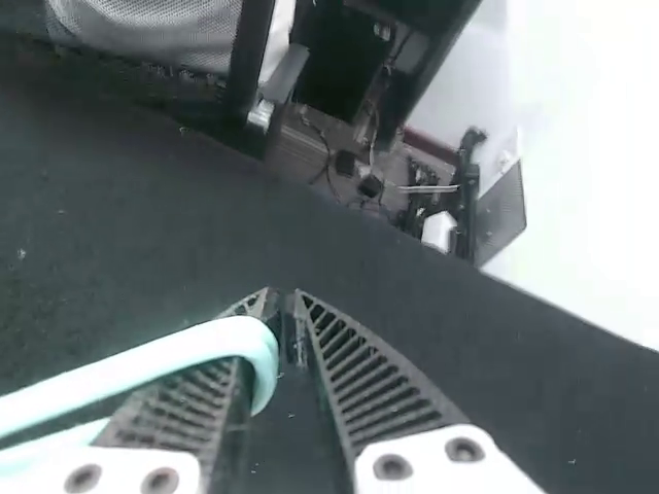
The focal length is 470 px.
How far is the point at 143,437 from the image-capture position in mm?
83

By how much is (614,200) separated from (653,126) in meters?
0.15

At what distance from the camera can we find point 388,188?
149.2 centimetres

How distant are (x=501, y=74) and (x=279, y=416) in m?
1.42

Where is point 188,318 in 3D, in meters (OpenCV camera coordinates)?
(-0.099, 0.057, 0.345)

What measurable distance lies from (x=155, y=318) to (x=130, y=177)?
136mm

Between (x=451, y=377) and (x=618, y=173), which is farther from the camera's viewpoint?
(x=618, y=173)

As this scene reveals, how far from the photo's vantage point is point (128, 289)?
34.3 cm

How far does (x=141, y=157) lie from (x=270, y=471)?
282mm

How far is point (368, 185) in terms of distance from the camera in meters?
1.47

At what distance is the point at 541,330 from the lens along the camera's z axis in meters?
0.45

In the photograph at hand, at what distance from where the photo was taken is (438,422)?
8.5cm

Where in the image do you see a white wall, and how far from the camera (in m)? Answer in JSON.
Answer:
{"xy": [587, 153], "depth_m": 1.056}

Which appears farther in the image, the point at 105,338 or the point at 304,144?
the point at 304,144

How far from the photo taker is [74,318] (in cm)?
31.9

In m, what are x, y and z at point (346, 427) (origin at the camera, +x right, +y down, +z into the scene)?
(0.004, 0.034, 0.085)

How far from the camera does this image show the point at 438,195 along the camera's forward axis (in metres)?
1.51

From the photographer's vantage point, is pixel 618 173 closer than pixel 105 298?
No
